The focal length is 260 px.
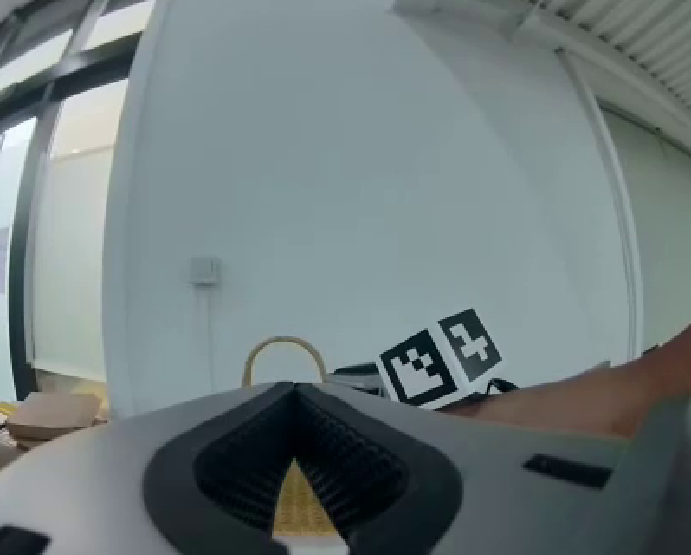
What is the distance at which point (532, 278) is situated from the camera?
3.115ft

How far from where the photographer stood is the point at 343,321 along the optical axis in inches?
31.40

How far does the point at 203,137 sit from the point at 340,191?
1.678 ft

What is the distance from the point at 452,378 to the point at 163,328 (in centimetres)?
81.5

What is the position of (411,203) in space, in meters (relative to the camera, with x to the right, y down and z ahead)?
(0.224, -0.241, 0.858)

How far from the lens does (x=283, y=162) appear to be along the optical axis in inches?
30.71

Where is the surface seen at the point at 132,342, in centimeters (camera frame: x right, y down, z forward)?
(-67.1, 22.8, 66.1)

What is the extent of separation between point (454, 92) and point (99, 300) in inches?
73.99

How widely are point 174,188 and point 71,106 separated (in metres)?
1.48

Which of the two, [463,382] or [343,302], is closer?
[463,382]

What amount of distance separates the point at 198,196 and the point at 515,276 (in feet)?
3.77

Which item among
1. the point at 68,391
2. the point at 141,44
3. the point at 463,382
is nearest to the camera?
the point at 463,382

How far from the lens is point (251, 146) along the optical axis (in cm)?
76.2

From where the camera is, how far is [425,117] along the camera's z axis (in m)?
0.89

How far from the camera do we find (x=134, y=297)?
2.196ft

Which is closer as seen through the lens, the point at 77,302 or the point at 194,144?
the point at 194,144

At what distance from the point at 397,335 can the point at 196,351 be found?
24.60 inches

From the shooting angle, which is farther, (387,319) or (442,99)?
(442,99)

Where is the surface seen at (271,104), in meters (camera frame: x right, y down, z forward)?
(-0.243, -0.610, 0.780)

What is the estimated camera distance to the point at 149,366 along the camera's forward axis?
671 mm

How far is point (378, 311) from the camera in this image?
2.690 feet

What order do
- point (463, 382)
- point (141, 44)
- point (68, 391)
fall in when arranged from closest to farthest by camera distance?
1. point (463, 382)
2. point (141, 44)
3. point (68, 391)

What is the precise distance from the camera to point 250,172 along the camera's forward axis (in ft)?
2.49
